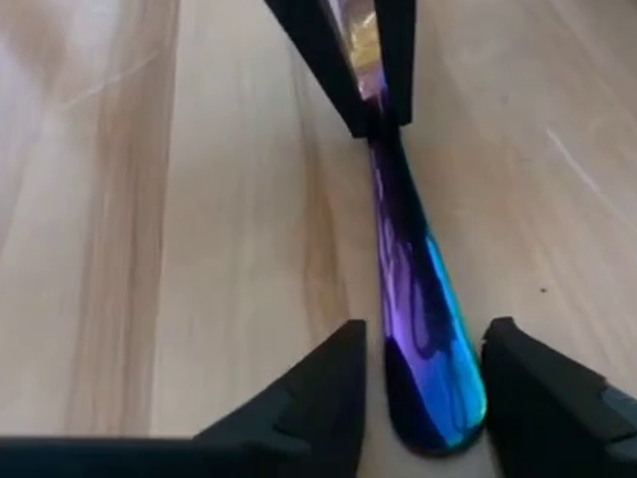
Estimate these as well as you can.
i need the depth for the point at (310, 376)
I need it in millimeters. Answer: 76
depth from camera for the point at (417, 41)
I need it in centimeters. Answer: 15.7
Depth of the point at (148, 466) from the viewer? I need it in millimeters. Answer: 36
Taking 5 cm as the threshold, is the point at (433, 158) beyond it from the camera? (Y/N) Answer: Y.
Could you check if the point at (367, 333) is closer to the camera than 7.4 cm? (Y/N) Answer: N.
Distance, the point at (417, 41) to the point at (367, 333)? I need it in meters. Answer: 0.101
